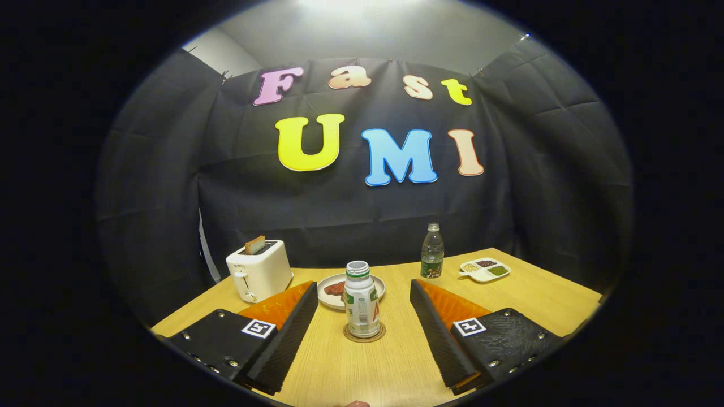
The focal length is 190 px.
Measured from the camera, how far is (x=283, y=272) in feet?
1.641

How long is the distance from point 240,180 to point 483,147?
1185mm

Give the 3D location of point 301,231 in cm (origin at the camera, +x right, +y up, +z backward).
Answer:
(-26.8, -9.5, -70.6)

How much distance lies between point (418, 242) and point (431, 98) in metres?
0.812

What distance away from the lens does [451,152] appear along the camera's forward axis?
2.498 feet

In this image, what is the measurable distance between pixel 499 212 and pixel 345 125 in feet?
2.896

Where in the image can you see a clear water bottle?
[432,251]

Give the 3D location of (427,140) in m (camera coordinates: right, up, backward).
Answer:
(0.265, 0.360, -0.742)

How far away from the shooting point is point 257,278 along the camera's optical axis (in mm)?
358

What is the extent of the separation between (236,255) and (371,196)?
53.9cm

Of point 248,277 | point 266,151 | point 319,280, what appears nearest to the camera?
point 248,277

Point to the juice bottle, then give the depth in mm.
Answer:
(362, 299), 257 mm

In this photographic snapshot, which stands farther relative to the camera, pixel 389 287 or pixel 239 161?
pixel 239 161

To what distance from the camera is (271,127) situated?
647mm

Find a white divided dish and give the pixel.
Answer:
(485,269)

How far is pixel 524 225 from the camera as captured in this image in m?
0.706

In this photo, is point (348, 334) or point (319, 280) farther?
point (319, 280)

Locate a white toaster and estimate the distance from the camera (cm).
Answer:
(259, 272), 36.5 cm

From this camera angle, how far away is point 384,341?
0.264 metres

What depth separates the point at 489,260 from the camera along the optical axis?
0.531 meters

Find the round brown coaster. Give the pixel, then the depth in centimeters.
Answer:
(365, 340), 26.9 centimeters

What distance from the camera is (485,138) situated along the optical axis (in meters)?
0.787
